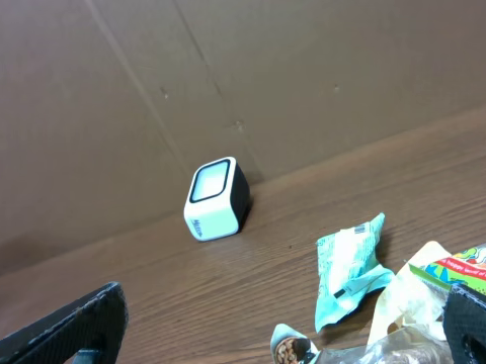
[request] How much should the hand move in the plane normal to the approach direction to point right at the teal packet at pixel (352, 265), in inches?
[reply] right: 2.5 inches, down: 4.9 inches
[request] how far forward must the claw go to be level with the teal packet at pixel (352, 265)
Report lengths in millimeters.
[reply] 171 millimeters
